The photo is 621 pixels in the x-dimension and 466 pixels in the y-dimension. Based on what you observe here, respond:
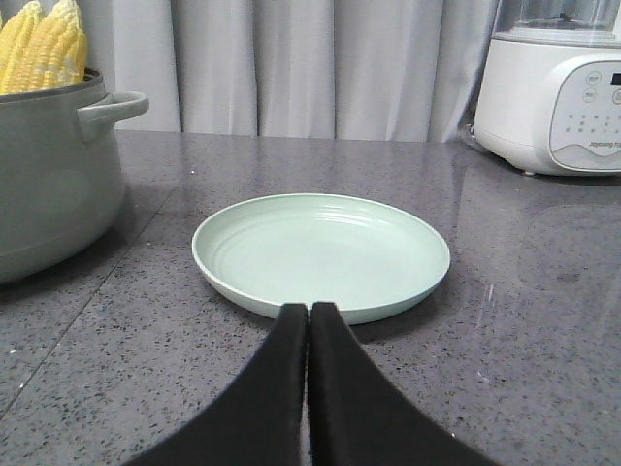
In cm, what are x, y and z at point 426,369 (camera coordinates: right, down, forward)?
(7.0, 8.9, 28.7)

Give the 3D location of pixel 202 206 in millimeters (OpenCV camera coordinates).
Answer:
(-113, -13, 509)

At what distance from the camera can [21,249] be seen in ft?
1.058

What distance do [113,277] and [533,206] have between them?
440 millimetres

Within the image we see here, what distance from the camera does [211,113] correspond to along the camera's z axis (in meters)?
0.796

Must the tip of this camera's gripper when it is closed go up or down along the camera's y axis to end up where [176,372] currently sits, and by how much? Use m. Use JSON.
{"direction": "down", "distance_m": 0.058}

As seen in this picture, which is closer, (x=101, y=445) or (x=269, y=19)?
(x=101, y=445)

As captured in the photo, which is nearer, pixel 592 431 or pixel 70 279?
pixel 592 431

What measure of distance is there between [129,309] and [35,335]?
0.057 meters

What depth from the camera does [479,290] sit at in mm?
371

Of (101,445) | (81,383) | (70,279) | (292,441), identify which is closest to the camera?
(292,441)

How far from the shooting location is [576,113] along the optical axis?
57.2cm

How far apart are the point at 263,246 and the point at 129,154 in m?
0.353

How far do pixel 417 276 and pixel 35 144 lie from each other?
10.93 inches

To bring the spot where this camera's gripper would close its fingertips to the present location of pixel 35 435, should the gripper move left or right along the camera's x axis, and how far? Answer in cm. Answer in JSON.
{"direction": "left", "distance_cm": 13.2}

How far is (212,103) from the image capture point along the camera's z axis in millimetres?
789

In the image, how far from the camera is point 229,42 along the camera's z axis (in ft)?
2.437

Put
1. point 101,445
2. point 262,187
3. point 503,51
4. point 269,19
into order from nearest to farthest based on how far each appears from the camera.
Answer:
point 101,445
point 262,187
point 503,51
point 269,19

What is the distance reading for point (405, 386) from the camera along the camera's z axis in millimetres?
273

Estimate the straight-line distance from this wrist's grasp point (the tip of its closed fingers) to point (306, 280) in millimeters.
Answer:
243

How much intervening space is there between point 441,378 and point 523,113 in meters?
0.442

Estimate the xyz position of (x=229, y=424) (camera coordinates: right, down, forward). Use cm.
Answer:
(-1.1, 2.9, 6.8)

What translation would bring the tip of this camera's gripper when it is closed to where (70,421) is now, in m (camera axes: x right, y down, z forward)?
(-0.119, 0.071, 0.122)

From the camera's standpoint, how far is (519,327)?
32.9 cm

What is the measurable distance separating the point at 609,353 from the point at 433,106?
548 mm

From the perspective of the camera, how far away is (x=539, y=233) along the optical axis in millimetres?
474

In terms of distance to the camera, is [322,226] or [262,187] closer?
[322,226]
